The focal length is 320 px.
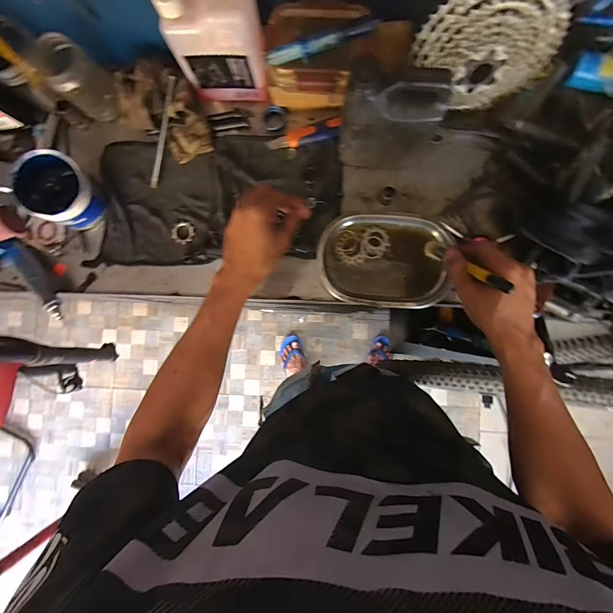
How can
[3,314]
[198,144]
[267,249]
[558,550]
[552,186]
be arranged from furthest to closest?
[3,314], [198,144], [552,186], [267,249], [558,550]

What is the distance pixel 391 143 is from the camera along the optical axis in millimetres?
466

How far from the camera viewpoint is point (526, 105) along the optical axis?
0.503 m

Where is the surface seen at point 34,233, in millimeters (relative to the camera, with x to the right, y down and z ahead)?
(-490, -131, 583)

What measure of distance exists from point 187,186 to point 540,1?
1.789 ft

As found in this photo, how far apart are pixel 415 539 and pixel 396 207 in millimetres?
485

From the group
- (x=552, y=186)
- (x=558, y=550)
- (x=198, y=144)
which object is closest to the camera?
(x=558, y=550)

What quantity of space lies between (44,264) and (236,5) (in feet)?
1.660

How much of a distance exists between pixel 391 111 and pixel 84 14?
0.478 meters

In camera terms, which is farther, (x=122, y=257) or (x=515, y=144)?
(x=122, y=257)

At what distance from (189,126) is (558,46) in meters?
0.549

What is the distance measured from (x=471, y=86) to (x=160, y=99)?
1.602 ft

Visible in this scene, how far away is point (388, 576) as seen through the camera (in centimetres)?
17.6

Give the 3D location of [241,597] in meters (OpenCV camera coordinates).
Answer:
(-0.033, 0.150, 0.167)

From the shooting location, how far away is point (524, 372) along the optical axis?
370 millimetres

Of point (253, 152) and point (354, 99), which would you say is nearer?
point (354, 99)

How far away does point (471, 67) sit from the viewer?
436 mm

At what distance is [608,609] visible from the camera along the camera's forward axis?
16.4 centimetres

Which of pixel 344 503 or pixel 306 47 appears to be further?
pixel 306 47

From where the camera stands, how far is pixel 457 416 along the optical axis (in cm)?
135.5

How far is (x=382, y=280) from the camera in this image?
562 mm

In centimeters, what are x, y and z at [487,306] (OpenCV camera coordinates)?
(21.6, 0.0, 38.7)

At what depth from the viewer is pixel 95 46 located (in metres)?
0.532
